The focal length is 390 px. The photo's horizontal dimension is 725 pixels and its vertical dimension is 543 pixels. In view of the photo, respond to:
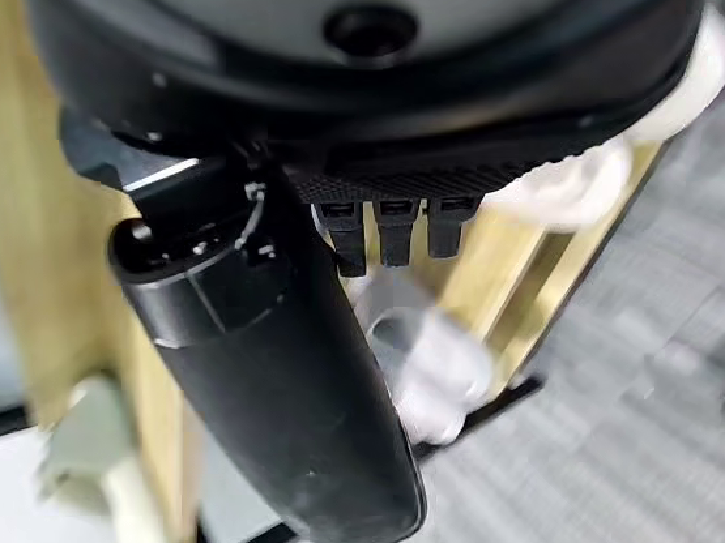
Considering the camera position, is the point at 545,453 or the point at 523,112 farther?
the point at 545,453

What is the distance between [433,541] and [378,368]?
1.12 m

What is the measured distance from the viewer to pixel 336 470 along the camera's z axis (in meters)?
0.07

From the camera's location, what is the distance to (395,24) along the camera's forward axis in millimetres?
43

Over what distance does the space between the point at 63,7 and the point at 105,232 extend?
1.194 feet

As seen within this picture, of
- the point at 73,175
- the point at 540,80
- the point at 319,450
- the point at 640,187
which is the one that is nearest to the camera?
the point at 540,80

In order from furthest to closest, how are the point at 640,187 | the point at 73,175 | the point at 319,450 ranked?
the point at 640,187, the point at 73,175, the point at 319,450

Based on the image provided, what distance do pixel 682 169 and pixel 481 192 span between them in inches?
25.81

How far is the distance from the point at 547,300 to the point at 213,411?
643 mm

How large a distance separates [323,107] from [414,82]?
1.1cm

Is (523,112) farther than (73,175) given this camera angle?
No

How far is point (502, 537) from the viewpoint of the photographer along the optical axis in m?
0.82

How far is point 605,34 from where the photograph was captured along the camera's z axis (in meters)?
0.04

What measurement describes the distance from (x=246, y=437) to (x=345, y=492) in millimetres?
24

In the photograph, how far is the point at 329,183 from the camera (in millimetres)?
67

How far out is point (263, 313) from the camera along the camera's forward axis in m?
0.06

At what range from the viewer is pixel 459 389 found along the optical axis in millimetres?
465

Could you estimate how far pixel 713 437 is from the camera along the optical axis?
57.4 centimetres

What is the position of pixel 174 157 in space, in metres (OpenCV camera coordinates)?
(-0.026, -0.016, 0.056)

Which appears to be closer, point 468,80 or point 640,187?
point 468,80

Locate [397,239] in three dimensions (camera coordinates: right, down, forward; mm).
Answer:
(12, -11, 138)

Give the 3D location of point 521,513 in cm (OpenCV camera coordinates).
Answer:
(32.2, 49.0, 78.5)

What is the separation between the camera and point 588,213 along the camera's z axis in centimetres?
33.7
